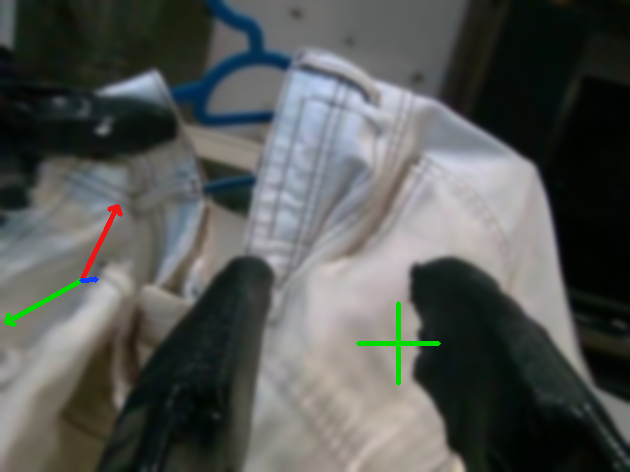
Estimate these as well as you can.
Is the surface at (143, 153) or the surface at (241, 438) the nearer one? The surface at (241, 438)
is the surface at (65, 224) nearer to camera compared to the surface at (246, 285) Nope
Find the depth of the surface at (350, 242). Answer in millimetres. Approximately 191 mm
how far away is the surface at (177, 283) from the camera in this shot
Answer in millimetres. Approximately 216 mm
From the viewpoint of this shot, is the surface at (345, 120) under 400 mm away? Yep
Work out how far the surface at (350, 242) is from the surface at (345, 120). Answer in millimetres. Approximately 59 mm
